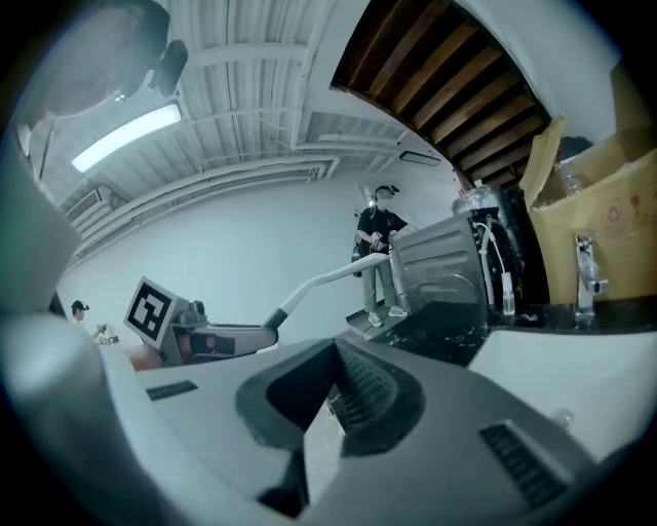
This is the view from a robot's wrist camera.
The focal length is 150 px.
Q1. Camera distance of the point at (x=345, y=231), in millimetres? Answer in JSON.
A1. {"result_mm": 2328}

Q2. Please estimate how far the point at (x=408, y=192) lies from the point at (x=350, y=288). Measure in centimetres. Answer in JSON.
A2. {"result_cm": 235.2}

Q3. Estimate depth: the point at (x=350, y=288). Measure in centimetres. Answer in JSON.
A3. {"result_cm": 222.5}

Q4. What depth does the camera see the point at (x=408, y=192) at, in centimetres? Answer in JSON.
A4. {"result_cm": 289.8}

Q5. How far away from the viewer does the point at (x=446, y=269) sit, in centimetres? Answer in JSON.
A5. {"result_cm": 66.6}

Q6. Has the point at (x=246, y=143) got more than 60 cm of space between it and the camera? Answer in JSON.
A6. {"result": true}

